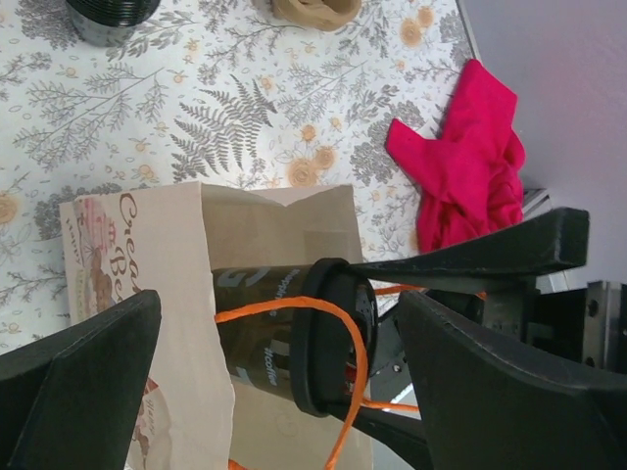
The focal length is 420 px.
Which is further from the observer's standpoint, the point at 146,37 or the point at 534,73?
the point at 534,73

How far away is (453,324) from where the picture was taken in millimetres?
108

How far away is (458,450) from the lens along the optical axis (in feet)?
0.331

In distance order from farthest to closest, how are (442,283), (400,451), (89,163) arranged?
(89,163) > (442,283) > (400,451)

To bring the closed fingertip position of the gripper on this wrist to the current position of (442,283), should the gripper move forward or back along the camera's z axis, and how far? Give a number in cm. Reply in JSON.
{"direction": "forward", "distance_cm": 6.4}

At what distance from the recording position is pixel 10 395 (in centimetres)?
6.3

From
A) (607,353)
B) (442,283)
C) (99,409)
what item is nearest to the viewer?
(99,409)

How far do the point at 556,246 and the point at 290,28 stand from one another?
0.474 meters

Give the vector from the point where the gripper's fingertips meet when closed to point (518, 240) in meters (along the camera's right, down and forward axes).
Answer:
(0.092, -0.018, 0.021)

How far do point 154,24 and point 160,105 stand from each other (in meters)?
0.086

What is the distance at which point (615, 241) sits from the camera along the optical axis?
0.759 m

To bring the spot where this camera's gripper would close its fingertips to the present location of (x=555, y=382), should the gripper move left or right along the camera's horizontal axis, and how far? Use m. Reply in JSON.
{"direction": "right", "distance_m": 0.050}

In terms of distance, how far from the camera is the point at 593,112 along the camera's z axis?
26.77 inches

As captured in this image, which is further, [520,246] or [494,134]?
[494,134]

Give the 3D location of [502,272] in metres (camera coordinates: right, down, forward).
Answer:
(0.076, 0.015, 0.175)

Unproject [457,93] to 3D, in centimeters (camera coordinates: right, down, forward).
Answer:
(22.3, -22.1, 67.2)

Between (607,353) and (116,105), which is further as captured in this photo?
(116,105)

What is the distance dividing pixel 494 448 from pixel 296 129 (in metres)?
0.492

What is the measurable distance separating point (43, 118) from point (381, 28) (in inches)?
17.73

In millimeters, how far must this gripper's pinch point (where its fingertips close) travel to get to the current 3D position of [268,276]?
91

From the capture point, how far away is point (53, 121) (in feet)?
1.316

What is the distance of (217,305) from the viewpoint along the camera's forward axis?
252 millimetres

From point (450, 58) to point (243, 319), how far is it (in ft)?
1.965

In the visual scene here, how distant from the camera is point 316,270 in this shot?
0.724 feet

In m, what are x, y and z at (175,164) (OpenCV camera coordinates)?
(-0.155, -0.078, 0.464)

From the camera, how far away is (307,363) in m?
0.202
